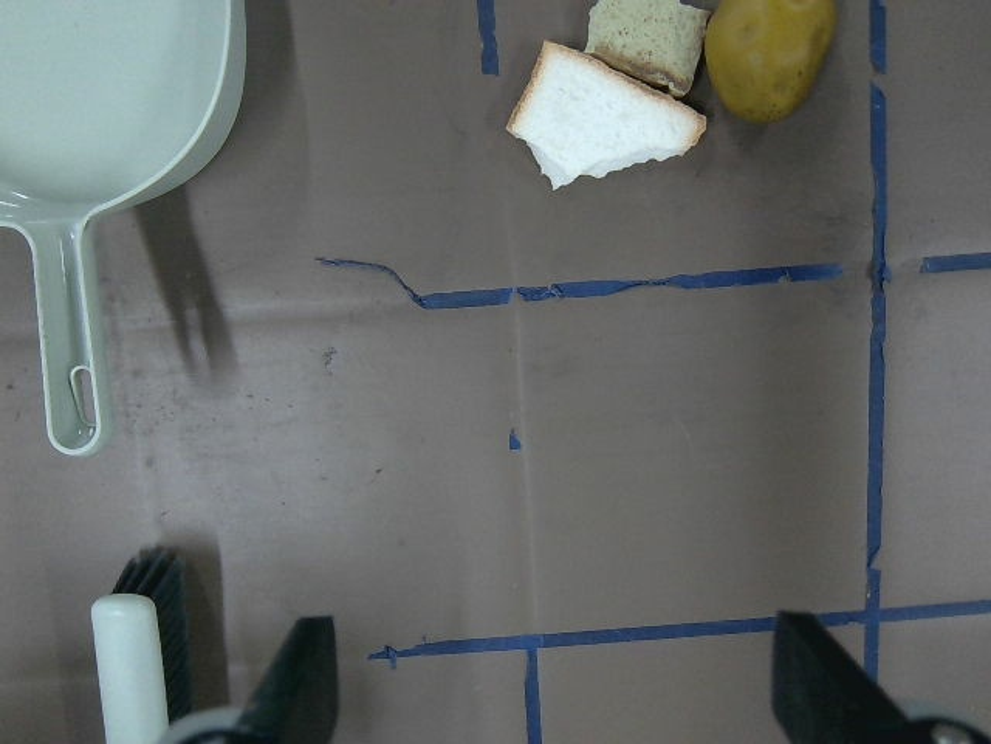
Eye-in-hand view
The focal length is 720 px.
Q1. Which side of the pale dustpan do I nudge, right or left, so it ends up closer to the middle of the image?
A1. Left

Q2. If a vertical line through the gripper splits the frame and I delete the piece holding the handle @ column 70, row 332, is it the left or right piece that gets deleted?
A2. Left

